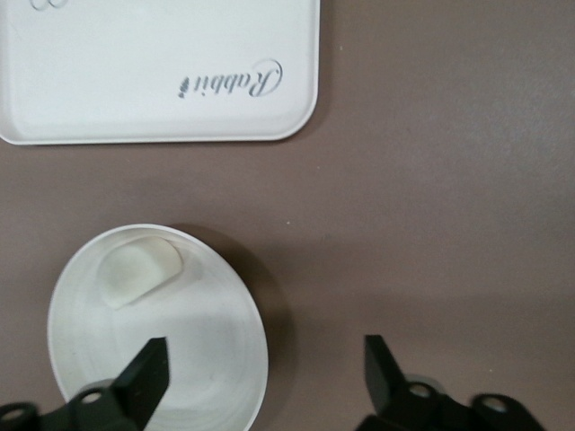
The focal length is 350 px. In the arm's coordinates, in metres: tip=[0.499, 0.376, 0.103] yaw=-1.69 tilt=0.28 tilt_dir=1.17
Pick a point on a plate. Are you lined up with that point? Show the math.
Plate: at (204, 310)
Spot straight below the gripper: (310, 289)
Error right in the image ≈ -0.083 m
Error up in the image ≈ -0.017 m
Image right, in the arm's axes = (cos(yaw), sin(yaw)) = (cos(-1.69), sin(-1.69)) = (-0.119, -0.993)
Image up, in the arm's axes = (-sin(yaw), cos(yaw)) = (0.993, -0.119)
Move = error right × image right + error up × image up = -0.083 × (-0.119, -0.993) + (-0.017) × (0.993, -0.119) = (-0.007, 0.084) m
Target = tip + move = (0.499, 0.376) + (-0.007, 0.084) = (0.492, 0.460) m
Length of the move = √((-0.007)² + 0.084²) = 0.084 m
Lined up (within 0.02 m)? 0.084 ≥ 0.02, so no
